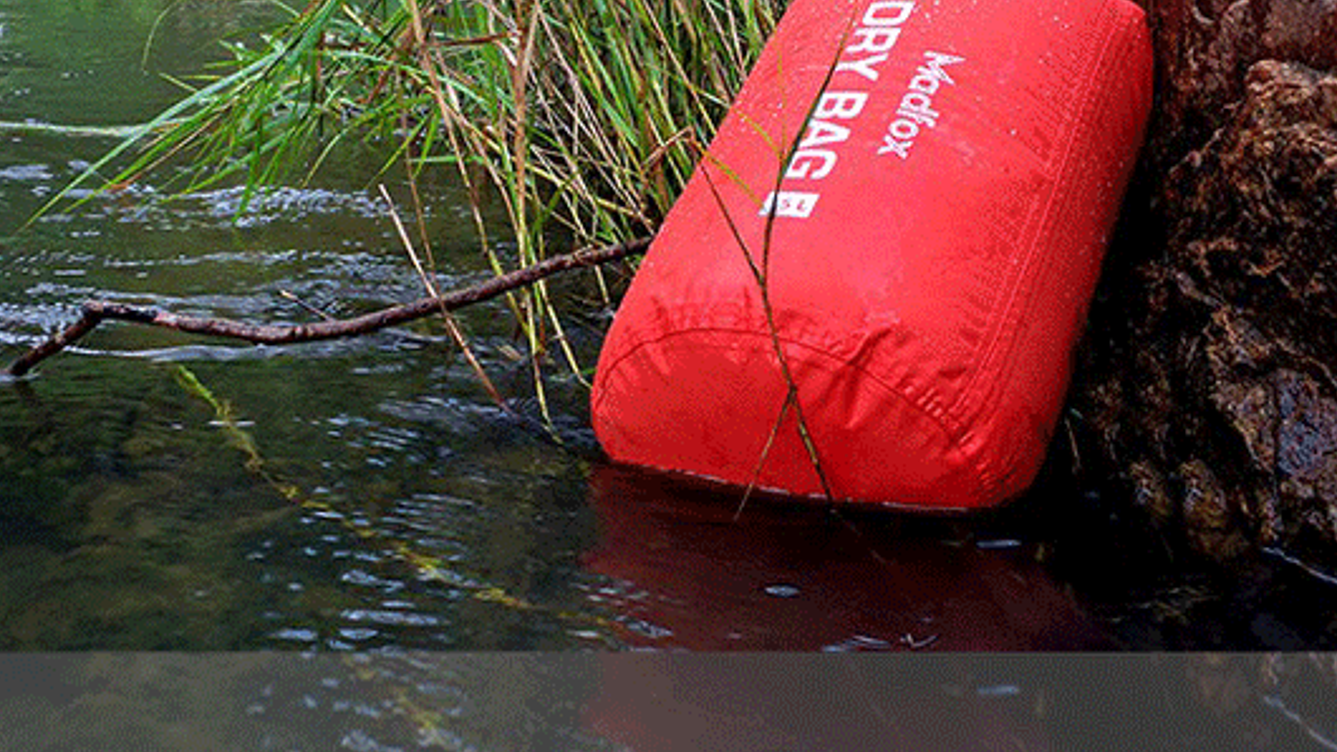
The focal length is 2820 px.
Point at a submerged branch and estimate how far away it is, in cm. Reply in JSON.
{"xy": [319, 329], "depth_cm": 153.7}
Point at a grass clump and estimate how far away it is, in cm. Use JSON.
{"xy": [515, 41], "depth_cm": 159.8}
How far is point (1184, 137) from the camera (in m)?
1.516
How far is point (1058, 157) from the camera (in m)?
1.455
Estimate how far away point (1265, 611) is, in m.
1.363
